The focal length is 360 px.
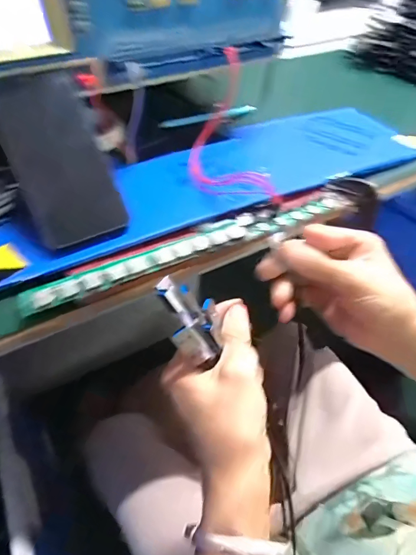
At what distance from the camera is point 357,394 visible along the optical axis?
0.500m

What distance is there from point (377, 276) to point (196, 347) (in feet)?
0.445

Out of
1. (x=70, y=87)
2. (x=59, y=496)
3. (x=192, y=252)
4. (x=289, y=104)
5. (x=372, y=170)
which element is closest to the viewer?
(x=192, y=252)

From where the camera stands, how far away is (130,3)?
341mm

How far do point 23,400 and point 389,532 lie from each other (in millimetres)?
777

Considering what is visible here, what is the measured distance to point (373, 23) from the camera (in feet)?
2.143

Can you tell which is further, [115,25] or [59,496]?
[59,496]

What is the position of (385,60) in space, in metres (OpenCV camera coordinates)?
(0.315, -0.386, 0.648)

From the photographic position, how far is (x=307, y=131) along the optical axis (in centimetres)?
47.1

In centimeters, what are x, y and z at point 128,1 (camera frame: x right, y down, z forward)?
(-7.6, -26.3, 34.0)

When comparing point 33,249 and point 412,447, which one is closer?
point 33,249

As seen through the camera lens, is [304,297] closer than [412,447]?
Yes

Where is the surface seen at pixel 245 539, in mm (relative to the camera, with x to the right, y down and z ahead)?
(19, 135, 189)

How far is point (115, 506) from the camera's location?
0.496 metres

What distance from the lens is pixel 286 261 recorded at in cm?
25.6

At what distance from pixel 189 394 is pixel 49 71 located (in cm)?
31.6

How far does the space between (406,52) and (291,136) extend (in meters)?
0.355

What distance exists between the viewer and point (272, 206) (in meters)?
0.362

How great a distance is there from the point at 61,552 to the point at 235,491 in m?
0.644

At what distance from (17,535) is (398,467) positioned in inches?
16.75

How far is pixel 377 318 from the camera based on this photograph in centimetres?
25.0

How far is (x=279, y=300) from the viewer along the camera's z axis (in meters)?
0.260

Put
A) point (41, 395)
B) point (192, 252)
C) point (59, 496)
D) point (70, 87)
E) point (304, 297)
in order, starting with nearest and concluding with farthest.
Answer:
point (304, 297), point (192, 252), point (70, 87), point (59, 496), point (41, 395)
